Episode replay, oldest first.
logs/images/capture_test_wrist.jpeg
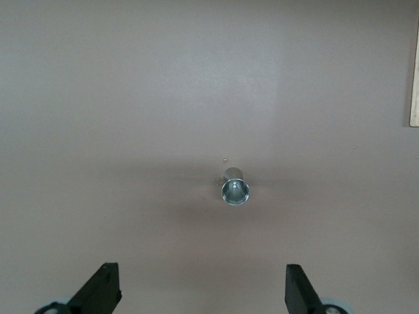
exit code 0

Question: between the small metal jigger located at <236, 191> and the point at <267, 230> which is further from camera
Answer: The point at <267, 230>

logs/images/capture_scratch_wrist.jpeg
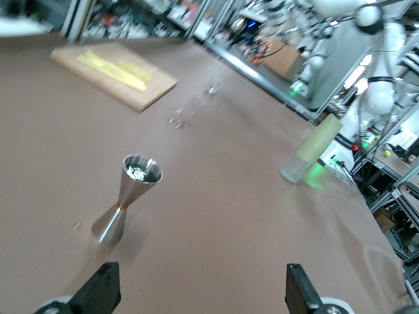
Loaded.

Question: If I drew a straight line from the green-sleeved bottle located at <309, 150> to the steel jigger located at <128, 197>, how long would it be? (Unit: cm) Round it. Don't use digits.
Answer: Sixty-three centimetres

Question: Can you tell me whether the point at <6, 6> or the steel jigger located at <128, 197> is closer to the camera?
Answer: The steel jigger located at <128, 197>

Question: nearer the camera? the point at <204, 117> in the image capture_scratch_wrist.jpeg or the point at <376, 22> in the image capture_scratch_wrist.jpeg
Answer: The point at <204, 117> in the image capture_scratch_wrist.jpeg

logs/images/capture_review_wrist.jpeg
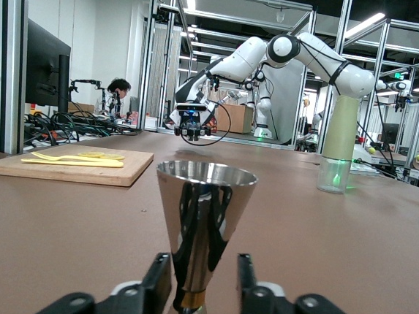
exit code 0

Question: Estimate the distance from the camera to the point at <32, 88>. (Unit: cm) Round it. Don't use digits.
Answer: One hundred sixteen centimetres

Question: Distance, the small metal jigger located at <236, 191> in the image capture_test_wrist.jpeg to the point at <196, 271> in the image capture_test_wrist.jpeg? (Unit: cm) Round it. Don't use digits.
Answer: Twenty-six centimetres

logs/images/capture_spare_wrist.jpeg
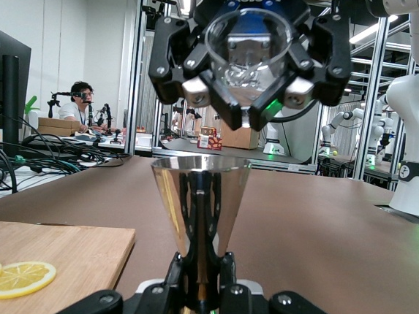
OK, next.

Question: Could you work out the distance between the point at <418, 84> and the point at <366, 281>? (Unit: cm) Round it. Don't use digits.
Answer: Sixty centimetres

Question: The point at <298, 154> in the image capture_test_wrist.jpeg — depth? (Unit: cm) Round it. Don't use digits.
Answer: Fifty-eight centimetres

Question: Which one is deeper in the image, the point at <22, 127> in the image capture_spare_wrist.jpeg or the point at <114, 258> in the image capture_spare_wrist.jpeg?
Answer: The point at <22, 127> in the image capture_spare_wrist.jpeg

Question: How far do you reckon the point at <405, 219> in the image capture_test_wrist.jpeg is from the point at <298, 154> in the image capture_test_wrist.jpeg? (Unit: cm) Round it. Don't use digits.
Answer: Twenty-eight centimetres

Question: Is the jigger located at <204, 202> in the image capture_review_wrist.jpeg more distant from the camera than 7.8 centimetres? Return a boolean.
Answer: True

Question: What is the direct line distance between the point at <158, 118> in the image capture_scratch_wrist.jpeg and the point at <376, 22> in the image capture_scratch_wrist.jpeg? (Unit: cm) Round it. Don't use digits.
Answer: Ninety-eight centimetres

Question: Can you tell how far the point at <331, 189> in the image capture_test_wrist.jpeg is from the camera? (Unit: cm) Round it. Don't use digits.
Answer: Fifty-nine centimetres

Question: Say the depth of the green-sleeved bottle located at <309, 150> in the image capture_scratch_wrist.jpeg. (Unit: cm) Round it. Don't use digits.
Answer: Eighty-two centimetres

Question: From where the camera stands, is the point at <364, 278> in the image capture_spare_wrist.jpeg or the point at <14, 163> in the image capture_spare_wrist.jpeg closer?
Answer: The point at <364, 278> in the image capture_spare_wrist.jpeg

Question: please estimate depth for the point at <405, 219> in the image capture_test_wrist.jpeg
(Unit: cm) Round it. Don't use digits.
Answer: Fifty-nine centimetres

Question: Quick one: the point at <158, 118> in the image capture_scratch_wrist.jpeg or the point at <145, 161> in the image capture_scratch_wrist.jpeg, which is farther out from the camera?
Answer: The point at <158, 118> in the image capture_scratch_wrist.jpeg

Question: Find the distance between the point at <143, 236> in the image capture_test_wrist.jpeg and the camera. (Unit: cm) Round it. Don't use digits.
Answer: Sixty-two centimetres

